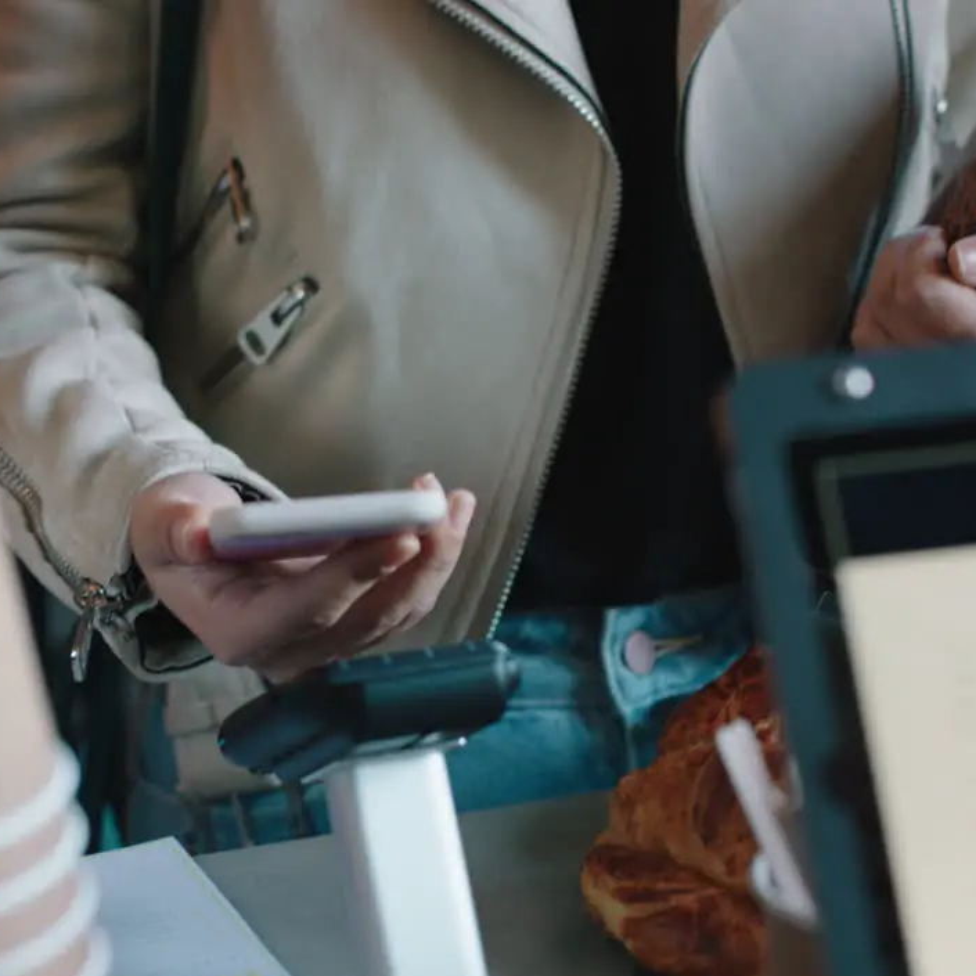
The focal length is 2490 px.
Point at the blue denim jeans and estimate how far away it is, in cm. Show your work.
Location: (510, 755)
Edges: (132, 834), (748, 643)
Span in the image = √((748 - 132)² + (834 - 643)²) = 645 px
True span ≈ 28.1 cm
Depth = focal length · true span / span in the image = 2490 · 28.1 / 645 = 108.5 cm
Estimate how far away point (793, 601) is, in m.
0.561
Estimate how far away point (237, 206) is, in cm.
108.7
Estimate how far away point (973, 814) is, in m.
0.568
